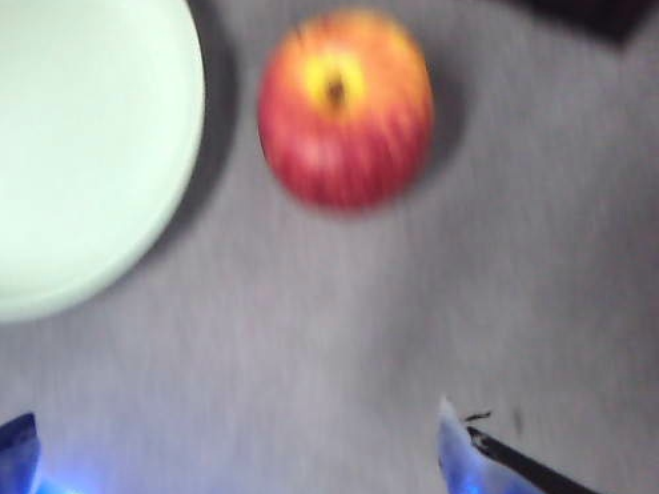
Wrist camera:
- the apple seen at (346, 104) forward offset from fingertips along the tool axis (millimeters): 129
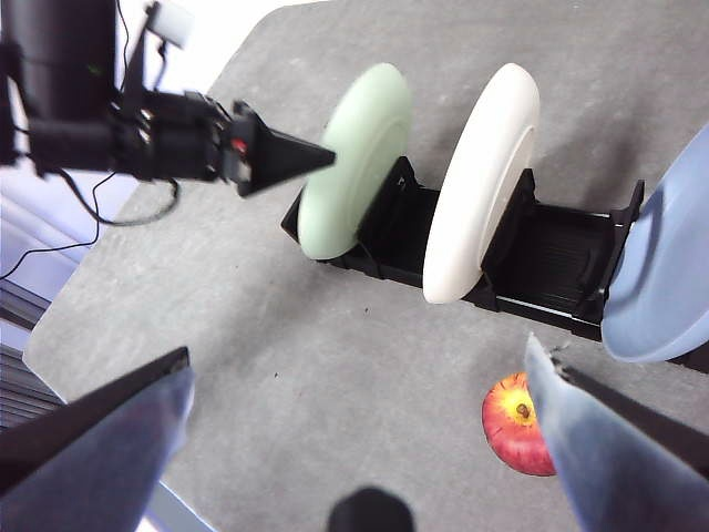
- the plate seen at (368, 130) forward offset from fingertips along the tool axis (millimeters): 316
